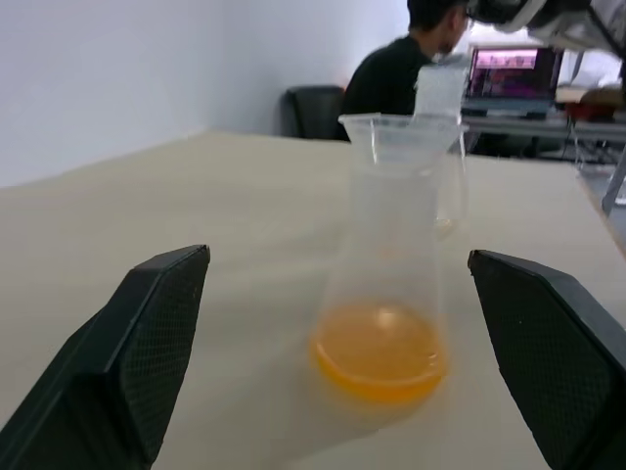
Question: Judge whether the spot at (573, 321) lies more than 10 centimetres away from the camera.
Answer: nope

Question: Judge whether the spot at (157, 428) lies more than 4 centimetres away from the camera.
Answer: yep

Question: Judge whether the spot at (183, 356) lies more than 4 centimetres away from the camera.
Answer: yep

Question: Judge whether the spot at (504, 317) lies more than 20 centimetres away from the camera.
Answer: nope

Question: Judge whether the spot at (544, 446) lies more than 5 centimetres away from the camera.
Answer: yep

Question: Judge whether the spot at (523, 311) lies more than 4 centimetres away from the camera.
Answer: yep

